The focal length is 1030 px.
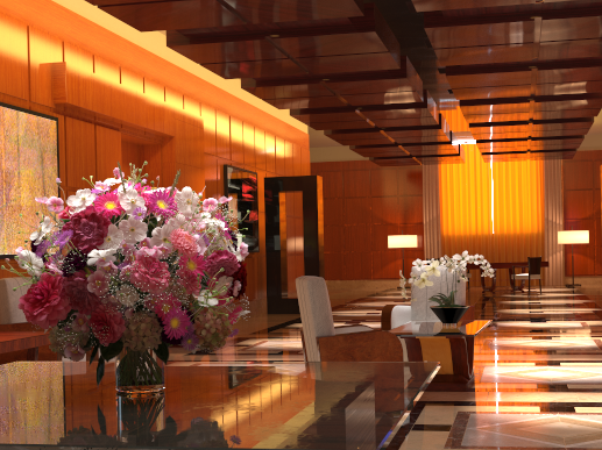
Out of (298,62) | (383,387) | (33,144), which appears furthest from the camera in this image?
(298,62)

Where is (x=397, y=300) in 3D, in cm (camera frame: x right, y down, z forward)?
(212, 166, 2261)

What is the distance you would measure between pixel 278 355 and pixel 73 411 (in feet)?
28.6

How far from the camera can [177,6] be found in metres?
8.98

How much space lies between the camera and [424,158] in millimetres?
24791

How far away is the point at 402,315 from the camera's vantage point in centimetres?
1001

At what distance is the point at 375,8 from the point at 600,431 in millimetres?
5426

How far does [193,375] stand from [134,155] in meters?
10.9

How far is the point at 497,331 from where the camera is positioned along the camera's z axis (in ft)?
44.9

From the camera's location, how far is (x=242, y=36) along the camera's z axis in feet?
34.5

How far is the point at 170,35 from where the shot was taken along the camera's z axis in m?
10.7

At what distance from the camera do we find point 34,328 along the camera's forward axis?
8.61 metres

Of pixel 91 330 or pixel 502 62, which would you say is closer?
pixel 91 330

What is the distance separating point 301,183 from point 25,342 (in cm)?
1125

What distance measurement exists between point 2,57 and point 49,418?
25.7 ft

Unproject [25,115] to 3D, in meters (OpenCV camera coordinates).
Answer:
(-2.67, -1.06, 10.01)

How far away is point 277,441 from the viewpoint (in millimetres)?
2125

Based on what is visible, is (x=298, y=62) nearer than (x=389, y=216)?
Yes

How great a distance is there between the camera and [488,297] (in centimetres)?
2322

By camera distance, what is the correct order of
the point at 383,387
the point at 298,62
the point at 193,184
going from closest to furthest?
the point at 383,387 < the point at 298,62 < the point at 193,184

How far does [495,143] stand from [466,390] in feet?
46.2

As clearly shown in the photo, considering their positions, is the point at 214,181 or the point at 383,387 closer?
the point at 383,387

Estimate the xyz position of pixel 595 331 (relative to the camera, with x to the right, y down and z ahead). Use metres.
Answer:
(3.81, 1.39, 13.34)
